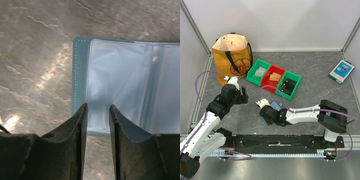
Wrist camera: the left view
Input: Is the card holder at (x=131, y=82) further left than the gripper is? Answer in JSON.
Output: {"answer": false}
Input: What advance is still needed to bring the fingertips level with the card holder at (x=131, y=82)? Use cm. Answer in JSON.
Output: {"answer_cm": 1.8}
